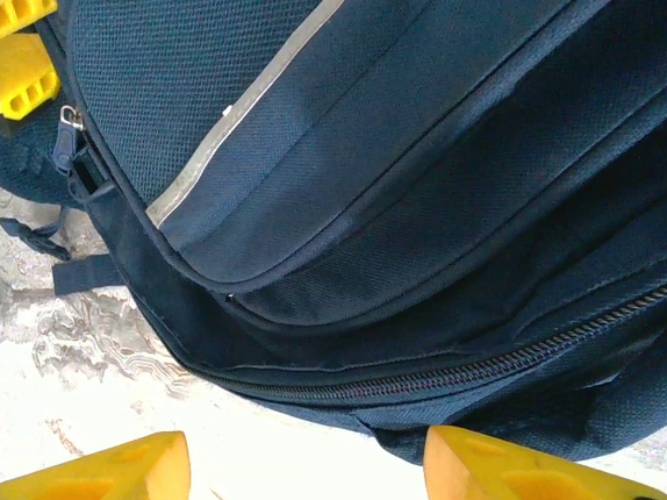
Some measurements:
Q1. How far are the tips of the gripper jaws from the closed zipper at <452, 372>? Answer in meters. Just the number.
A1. 0.047

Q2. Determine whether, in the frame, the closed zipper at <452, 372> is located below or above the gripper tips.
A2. above

